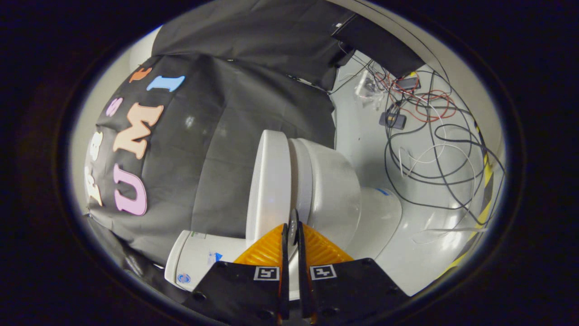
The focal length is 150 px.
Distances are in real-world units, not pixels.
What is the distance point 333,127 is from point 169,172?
0.937 m

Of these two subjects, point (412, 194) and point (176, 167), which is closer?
point (412, 194)

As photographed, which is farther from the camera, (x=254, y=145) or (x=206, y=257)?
(x=254, y=145)

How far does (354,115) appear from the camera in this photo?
1.856 feet

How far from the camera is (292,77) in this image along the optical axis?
30.97 inches

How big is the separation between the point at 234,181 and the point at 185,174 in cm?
24.1

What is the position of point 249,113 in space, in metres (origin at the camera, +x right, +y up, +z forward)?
(-0.221, 0.323, 0.690)

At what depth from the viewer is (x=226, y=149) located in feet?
2.075

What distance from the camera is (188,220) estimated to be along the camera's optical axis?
1.753 feet

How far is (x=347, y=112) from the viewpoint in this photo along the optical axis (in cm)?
62.3

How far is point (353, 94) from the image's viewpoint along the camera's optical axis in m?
0.571

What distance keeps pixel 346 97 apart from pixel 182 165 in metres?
0.875

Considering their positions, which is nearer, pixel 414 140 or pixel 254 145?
pixel 414 140

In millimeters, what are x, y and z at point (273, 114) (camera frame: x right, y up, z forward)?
(-105, 332, 740)

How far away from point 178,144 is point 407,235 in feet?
3.011

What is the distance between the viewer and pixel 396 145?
339mm

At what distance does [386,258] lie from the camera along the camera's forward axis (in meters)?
0.260

